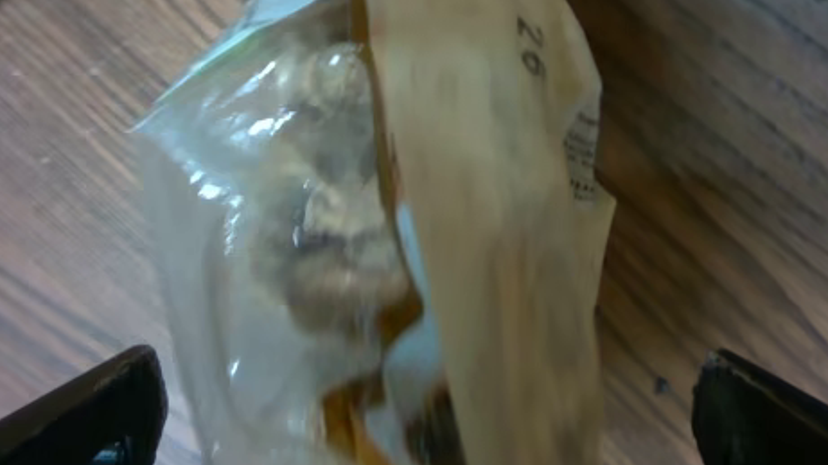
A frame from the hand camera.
Q: Which direction, left or right, aligns the end effector with the packet near (x=293, y=203)?
A: left
Q: how far forward must the claw go to be level with the packet near (x=293, y=203)
(in m)
A: about 0.023 metres
Q: wrist cam: the packet near (x=293, y=203) above or below the jaws' center line, how far
(in m)
A: 0.020 metres up
